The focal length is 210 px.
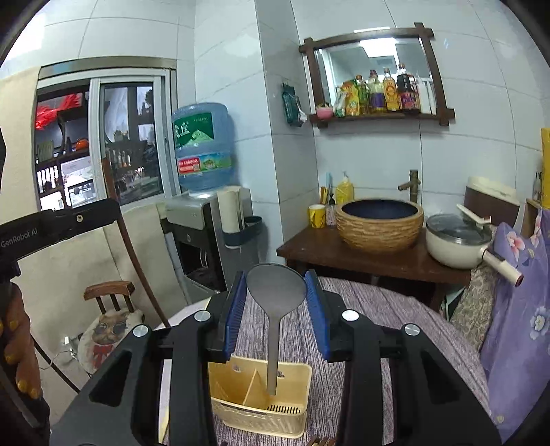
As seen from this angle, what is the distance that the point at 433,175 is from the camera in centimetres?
80.3

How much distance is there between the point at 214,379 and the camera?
235 millimetres

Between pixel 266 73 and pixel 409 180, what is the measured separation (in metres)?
0.84

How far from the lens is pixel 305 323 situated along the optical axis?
46.0cm

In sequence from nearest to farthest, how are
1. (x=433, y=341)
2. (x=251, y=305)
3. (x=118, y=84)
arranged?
(x=433, y=341), (x=251, y=305), (x=118, y=84)

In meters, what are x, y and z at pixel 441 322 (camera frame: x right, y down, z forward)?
(0.399, 0.241, 0.346)

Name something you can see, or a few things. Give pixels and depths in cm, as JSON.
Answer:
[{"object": "yellow holder", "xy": [261, 395], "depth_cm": 21.9}, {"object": "purple tablecloth", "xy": [395, 309], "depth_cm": 44.0}, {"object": "dark wooden stand", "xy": [361, 261], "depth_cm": 70.1}, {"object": "grey spoon", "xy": [275, 301], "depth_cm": 11.4}]

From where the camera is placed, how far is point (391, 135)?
87.1 cm

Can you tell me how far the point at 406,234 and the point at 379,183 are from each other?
0.43 m

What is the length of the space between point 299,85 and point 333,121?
0.27m

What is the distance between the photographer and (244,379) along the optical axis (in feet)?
0.77

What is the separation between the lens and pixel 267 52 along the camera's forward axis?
2.379ft

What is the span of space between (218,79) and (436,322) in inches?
50.80

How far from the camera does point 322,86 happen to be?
38.45 inches

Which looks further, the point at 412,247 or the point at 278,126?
the point at 278,126

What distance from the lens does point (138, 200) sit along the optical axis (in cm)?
88.3

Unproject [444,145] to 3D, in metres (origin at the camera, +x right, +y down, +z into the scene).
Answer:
(0.815, -0.365, 0.719)

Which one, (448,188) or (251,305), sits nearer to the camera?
(251,305)
